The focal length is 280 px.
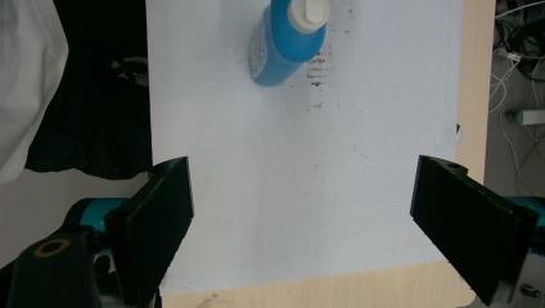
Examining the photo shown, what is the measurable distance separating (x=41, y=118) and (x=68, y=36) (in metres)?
0.141

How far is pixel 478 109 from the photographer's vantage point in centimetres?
51.6

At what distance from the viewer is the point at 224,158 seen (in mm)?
405

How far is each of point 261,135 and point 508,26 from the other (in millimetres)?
1487

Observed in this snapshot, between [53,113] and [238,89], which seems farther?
[53,113]

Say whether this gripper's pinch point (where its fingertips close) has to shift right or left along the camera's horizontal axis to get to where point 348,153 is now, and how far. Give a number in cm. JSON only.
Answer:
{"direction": "right", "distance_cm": 11.5}

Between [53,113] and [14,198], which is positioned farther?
[14,198]

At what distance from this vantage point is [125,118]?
0.470 metres

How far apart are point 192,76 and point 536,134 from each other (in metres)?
1.694

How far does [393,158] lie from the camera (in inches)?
18.22

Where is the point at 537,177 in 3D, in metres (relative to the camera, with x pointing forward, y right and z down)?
(1.372, 1.319, 0.115)

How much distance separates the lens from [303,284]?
1.535ft

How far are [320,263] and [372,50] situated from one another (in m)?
0.351

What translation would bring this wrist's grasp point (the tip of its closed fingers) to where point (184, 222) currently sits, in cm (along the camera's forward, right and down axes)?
(-1.7, -3.9, 1.5)

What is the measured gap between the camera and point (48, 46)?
41.5cm

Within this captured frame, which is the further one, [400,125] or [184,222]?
[400,125]

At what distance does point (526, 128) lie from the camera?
133.0cm

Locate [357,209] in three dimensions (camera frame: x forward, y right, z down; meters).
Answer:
(0.457, 0.142, 0.091)

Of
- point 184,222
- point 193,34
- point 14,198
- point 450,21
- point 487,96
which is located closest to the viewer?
point 184,222

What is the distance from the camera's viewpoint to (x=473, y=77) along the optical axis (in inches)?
19.92

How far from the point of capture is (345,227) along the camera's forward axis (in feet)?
1.494

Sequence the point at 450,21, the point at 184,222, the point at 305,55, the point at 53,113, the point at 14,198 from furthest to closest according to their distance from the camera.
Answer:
the point at 14,198, the point at 450,21, the point at 53,113, the point at 305,55, the point at 184,222

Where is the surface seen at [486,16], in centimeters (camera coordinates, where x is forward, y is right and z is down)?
(50.0, 38.8, -25.1)

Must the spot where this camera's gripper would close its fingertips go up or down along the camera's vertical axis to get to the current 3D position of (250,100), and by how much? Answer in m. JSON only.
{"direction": "up", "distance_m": 0.086}

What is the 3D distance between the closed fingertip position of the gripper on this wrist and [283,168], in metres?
0.312

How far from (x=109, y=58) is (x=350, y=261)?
1.824ft

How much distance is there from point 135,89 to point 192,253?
12.51 inches
